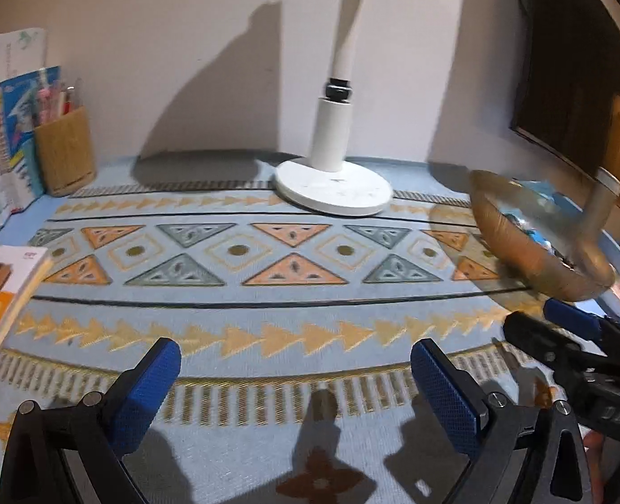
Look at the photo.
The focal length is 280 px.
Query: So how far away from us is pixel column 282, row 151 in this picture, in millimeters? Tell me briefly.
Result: Looking through the camera, pixel column 282, row 151 is about 429 millimeters away.
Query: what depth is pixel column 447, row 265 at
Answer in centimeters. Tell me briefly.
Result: Pixel column 447, row 265 has a depth from the camera of 27.0 centimeters.
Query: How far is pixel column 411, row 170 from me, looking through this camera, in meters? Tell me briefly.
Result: The distance between the lens and pixel column 411, row 170 is 0.467 meters.
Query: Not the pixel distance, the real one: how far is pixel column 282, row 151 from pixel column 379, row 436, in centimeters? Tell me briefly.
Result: Pixel column 282, row 151 and pixel column 379, row 436 sit about 41.2 centimeters from each other.
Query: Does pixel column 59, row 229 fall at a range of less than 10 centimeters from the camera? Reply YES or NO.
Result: NO
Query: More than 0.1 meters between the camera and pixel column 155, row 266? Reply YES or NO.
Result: YES
